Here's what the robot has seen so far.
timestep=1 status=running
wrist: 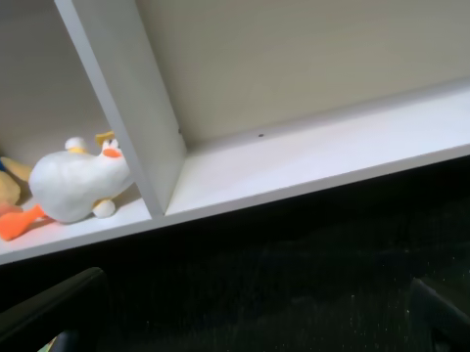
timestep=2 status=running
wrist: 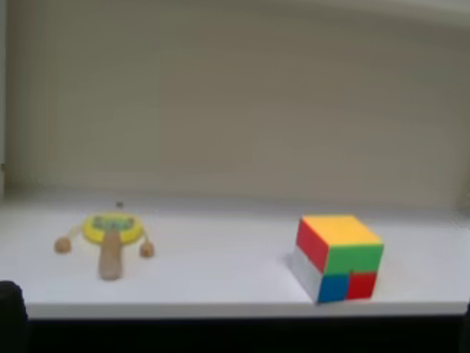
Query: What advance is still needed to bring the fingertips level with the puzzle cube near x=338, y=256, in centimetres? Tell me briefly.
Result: Approx. 19.9 cm.
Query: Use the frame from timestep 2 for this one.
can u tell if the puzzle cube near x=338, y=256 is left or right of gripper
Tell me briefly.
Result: The answer is right.
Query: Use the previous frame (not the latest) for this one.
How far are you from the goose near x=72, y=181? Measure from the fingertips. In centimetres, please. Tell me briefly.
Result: Looks like 29.3 cm.
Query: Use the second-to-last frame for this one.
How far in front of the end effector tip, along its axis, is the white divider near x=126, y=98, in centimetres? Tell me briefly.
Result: Approx. 21.9 cm.
